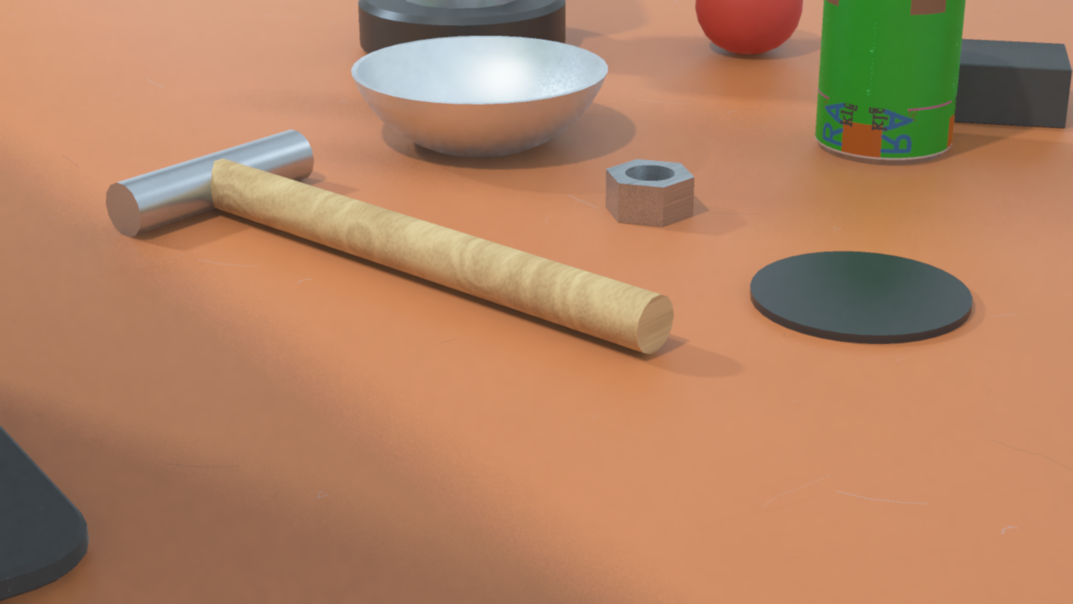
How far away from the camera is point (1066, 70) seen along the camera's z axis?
0.965 metres

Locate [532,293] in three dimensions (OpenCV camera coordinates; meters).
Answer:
(-0.002, -0.004, 0.716)

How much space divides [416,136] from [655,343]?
0.876ft

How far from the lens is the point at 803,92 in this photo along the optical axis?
104.8cm

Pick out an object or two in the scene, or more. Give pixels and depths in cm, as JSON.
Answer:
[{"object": "coaster", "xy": [861, 297], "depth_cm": 74.2}, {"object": "bowl", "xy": [480, 82], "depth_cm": 100.4}]

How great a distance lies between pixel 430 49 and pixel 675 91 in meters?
0.156

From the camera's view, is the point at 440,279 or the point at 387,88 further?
the point at 387,88

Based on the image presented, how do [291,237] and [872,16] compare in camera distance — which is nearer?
[291,237]

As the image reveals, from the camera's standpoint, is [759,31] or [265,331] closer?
[265,331]

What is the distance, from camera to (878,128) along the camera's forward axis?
0.909 m

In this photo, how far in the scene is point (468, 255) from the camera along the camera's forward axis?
739 millimetres

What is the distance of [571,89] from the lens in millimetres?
977

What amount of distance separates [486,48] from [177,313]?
1.096ft

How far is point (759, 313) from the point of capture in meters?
0.736

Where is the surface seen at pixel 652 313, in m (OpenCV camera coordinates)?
(0.046, 0.004, 0.689)

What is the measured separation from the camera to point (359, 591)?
53.6cm

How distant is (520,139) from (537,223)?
8.5 cm

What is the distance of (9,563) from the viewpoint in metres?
0.533
